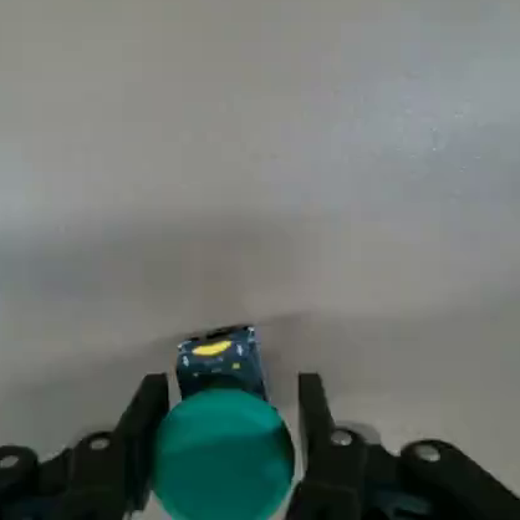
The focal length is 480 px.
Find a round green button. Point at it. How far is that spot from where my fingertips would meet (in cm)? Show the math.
Where the fingertips would meet: pixel (236, 392), depth ≈ 15.6 cm
Round green button: pixel (224, 457), depth ≈ 12.5 cm
Forward = object depth - fingertip depth = 12.5 - 15.6 = -3.1 cm
Right of the fingertips ≈ -0.1 cm
Down from the fingertips ≈ 0.6 cm
Straight-line distance = √(forward² + right² + down²) = √((-3.1)² + (-0.1)² + 0.6²) = 3.2 cm
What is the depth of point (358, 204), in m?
0.195
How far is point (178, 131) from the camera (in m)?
0.194
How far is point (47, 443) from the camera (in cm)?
20.2
